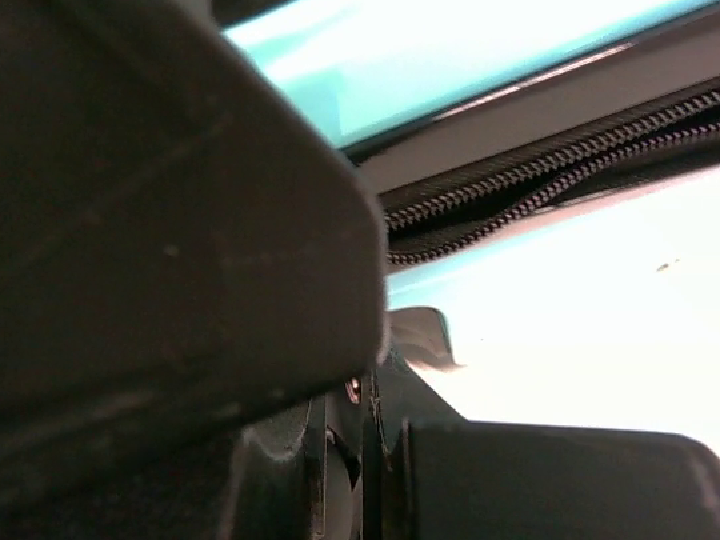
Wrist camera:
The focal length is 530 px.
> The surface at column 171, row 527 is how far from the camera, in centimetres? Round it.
3 centimetres
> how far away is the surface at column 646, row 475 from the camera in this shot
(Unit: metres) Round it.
0.03 metres
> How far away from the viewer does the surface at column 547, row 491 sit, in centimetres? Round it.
3 centimetres
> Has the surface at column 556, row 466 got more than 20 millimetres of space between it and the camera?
yes
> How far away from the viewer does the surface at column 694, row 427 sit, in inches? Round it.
8 inches
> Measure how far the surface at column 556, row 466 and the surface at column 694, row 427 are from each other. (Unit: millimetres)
207 millimetres
